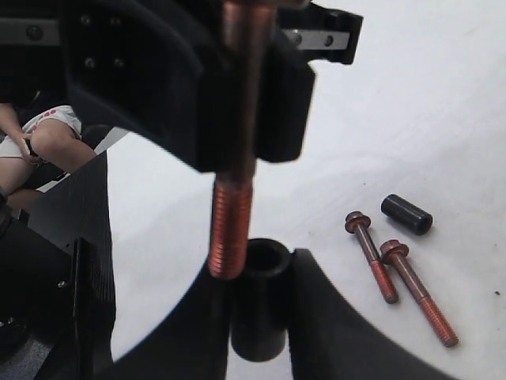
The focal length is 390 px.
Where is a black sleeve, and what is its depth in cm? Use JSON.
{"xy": [261, 297], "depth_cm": 10.4}
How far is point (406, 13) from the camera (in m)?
0.489
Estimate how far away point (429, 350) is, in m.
0.232
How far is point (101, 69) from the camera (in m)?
0.089
